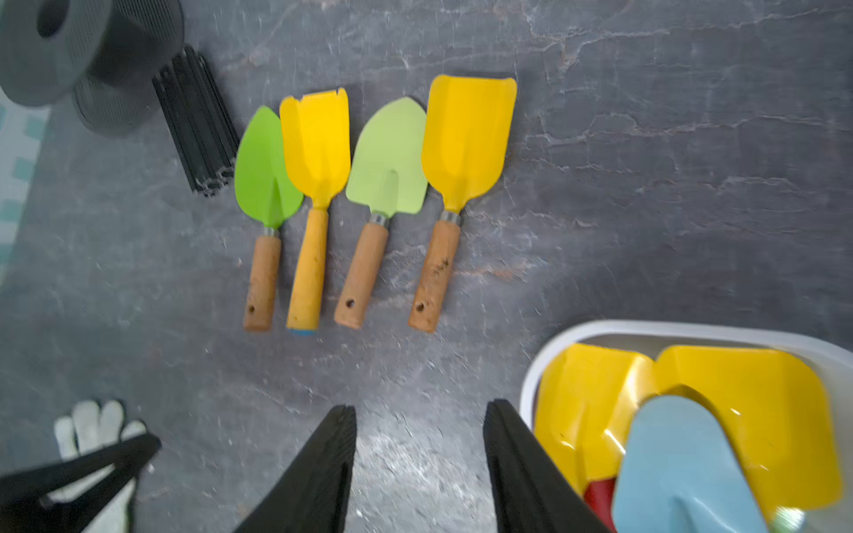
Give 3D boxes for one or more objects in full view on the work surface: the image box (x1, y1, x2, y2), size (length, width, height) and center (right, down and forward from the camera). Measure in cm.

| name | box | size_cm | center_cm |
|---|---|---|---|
| green trowel | [335, 98, 427, 329] | [18.5, 6.9, 3.6] | [-4.1, -4.8, 25.0] |
| green trowel | [235, 107, 303, 331] | [19.3, 6.1, 3.3] | [-15.3, -4.5, 27.8] |

